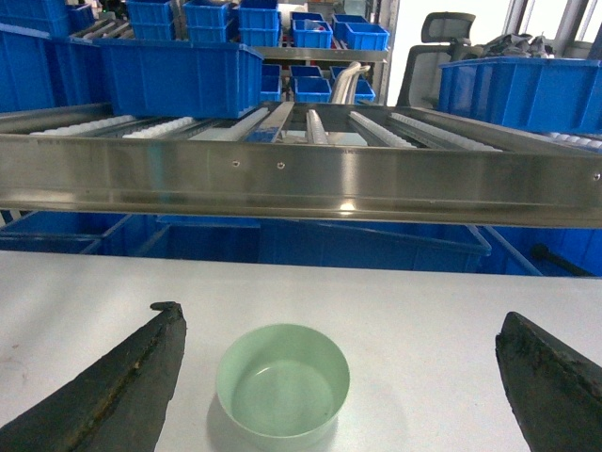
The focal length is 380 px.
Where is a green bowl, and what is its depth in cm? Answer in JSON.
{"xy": [282, 391], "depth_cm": 36.8}
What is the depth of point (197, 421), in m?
0.34
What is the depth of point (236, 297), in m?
0.49
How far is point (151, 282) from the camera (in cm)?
50.9
